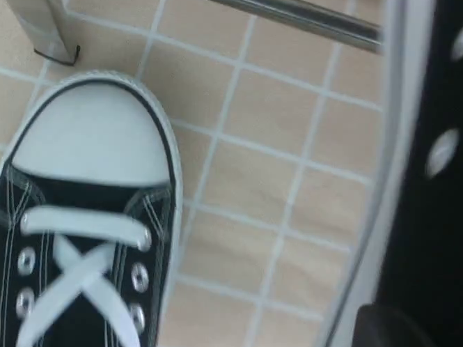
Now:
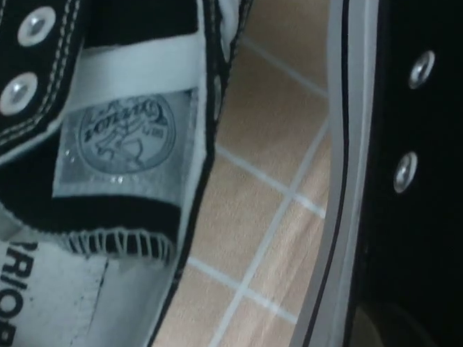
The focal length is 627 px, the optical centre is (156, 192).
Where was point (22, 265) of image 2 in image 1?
out of view
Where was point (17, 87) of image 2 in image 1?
out of view
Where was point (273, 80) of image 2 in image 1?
[208, 297]
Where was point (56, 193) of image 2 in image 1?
out of view
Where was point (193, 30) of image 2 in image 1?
out of view
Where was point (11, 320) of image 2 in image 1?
out of view
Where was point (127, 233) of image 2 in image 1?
out of view
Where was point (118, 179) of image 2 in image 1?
out of view
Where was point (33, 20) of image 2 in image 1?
out of view
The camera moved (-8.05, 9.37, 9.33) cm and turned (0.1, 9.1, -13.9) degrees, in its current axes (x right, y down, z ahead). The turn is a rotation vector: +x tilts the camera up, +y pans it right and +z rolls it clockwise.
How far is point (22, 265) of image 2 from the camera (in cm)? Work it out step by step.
Same point in image 1: out of view, so can't triangulate
Depth by eye ~ 18.2 cm
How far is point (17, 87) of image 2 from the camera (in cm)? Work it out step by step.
Same point in image 1: out of view, so can't triangulate
Depth by eye ~ 13.1 cm
